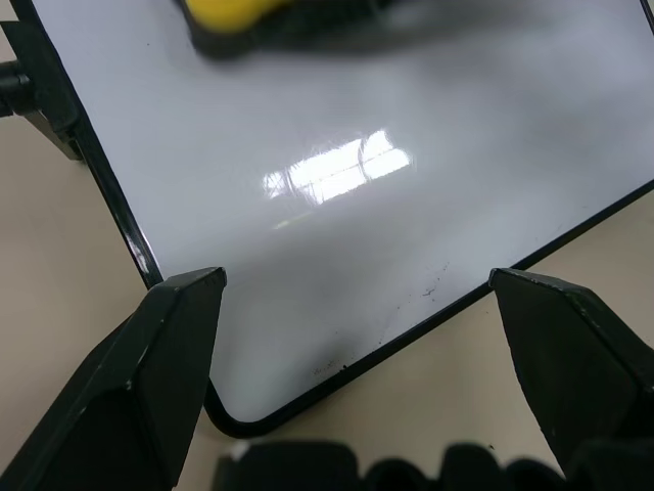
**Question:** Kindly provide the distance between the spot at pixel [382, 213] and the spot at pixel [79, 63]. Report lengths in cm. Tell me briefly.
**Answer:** Straight line: 10.4 cm.

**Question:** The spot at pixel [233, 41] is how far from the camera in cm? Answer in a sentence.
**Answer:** I'd estimate 13.2 cm.

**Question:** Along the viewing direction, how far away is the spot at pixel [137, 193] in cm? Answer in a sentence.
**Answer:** I'd estimate 11.6 cm.

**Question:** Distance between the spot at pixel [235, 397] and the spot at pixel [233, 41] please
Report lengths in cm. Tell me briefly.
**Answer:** Roughly 11.2 cm.

